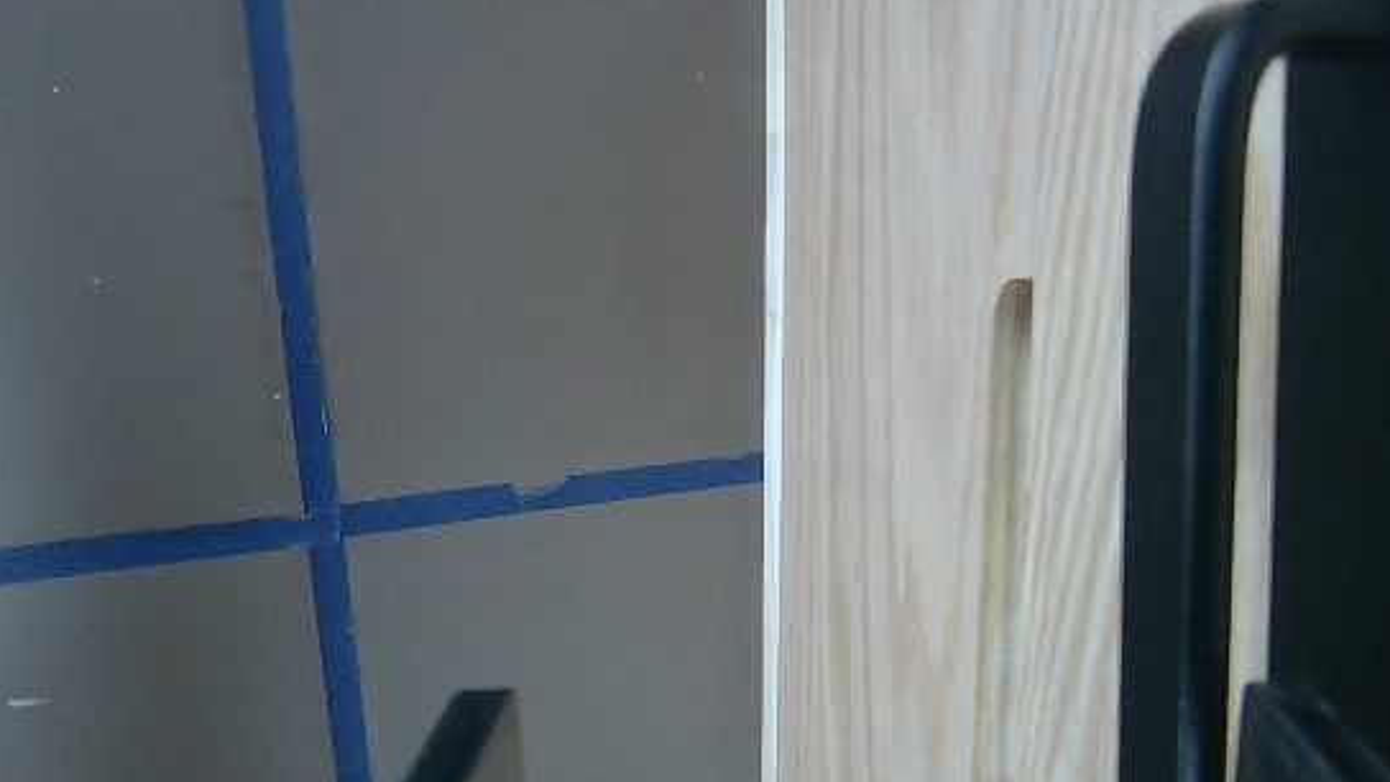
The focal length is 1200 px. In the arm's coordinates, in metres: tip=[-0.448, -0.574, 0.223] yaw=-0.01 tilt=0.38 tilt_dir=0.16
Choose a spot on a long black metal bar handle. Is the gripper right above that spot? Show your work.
Long black metal bar handle: at (1204, 80)
Going straight down, the gripper lands at: (578, 471)
Offset right in the image ≈ 0.027 m
Offset up in the image ≈ 0.080 m
Image right, in the arm's axes = (cos(yaw), sin(yaw)) = (cos(-0.01), sin(-0.01)) = (1.000, -0.010)
Image up, in the arm's axes = (-sin(yaw), cos(yaw)) = (0.010, 1.000)
Move = offset right · image right + offset up · image up = 0.027 · (1.000, -0.010) + 0.080 · (0.010, 1.000) = (0.028, 0.080) m
Target = tip + move = (-0.448, -0.574) + (0.028, 0.080) = (-0.420, -0.494) m
Distance to move = √(0.028² + 0.080²) = 0.085 m
Lined up (within 0.02 m)? 0.085 ≥ 0.02, so no
